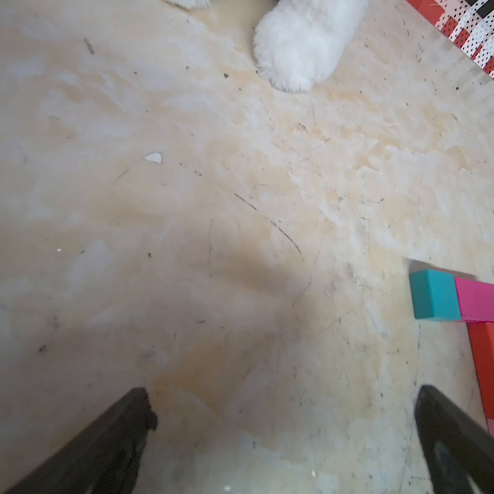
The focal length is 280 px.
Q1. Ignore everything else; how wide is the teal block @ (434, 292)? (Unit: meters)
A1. About 0.032 m.

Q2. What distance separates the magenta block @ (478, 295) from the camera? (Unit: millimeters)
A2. About 207 mm.

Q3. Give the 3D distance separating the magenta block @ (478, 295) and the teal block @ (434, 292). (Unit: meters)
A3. About 0.054 m.

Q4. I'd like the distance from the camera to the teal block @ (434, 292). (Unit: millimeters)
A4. About 182 mm.

